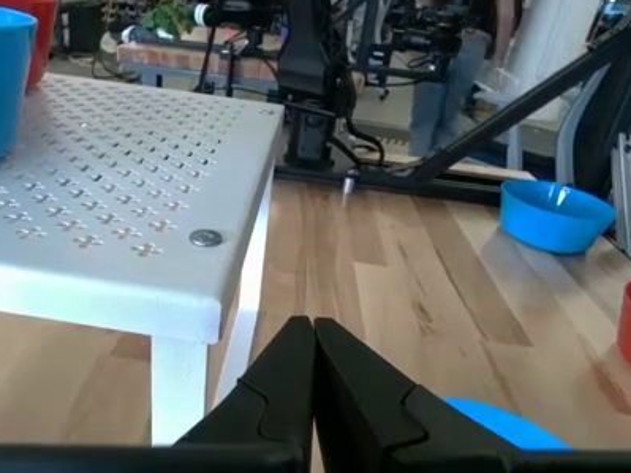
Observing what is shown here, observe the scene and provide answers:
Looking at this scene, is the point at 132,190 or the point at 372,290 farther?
the point at 372,290

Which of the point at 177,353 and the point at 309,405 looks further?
the point at 177,353

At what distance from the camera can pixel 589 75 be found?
0.658 meters

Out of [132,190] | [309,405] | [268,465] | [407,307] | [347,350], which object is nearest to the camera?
[268,465]

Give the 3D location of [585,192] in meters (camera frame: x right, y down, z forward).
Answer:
(0.331, -0.054, 0.660)

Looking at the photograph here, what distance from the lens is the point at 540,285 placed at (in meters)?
0.534

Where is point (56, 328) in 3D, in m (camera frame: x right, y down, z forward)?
(-0.184, 0.065, 0.345)

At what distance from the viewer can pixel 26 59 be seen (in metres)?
0.177

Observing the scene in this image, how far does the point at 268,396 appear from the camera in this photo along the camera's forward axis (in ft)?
0.223

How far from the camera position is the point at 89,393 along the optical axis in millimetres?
298

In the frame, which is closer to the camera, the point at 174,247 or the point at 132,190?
the point at 174,247

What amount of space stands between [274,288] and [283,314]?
1.50 inches

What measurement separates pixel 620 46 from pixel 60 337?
2.252ft

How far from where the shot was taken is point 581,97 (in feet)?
2.299

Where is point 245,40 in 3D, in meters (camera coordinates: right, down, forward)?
(-0.244, -0.676, 1.775)

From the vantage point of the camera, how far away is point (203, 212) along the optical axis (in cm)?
17.2

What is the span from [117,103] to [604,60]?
0.601 metres

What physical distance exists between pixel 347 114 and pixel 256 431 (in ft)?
2.117

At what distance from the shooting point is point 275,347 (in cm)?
8.7

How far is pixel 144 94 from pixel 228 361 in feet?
0.597

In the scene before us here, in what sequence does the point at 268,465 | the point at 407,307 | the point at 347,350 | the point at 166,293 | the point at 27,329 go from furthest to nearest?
1. the point at 407,307
2. the point at 27,329
3. the point at 166,293
4. the point at 347,350
5. the point at 268,465

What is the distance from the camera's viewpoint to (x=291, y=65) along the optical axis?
60.0cm

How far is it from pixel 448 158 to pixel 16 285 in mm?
637
